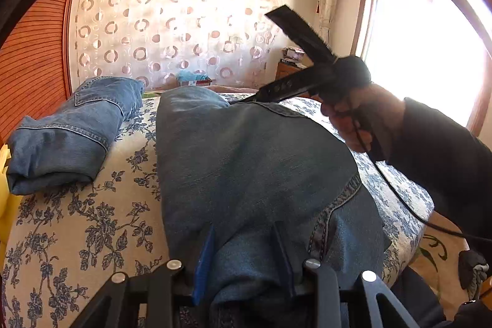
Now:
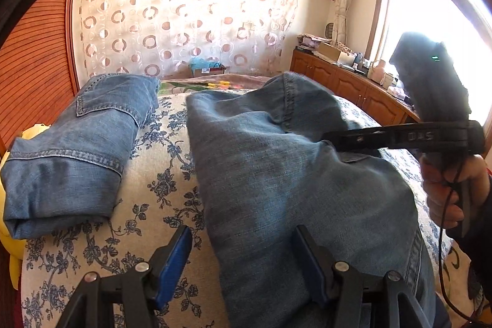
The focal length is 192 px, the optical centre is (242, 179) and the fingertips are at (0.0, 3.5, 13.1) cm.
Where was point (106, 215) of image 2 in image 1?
[90, 176]
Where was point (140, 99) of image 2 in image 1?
[127, 95]
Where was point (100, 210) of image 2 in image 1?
[87, 170]
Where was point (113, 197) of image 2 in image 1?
[98, 165]
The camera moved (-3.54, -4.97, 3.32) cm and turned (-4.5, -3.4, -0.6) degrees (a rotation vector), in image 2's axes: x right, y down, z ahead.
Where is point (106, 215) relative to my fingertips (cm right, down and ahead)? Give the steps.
Match in image 1: (90, 176)
Lens distortion: too large to triangulate
Depth by eye ≈ 13.5 cm
Right of the camera ≈ -12.0 cm
Down from the camera ≈ 3.2 cm
Offset = (right, down, depth) − fingertips = (-12.0, 3.2, 13.5) − (0.0, 3.5, 13.1) = (-12.0, -0.3, 0.4) cm
Is that point where the fingertips would close? no
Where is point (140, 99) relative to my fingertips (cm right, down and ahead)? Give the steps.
Match in image 1: (127, 95)
Lens distortion: too large to triangulate
Depth by eye ≈ 21.5 cm
Right of the camera ≈ -13.8 cm
Down from the camera ≈ -10.8 cm
Offset = (right, down, depth) − fingertips = (-13.8, -10.8, 21.5) − (0.0, 3.5, 13.1) = (-13.8, -14.3, 8.4) cm
Is that point where the fingertips would close? no
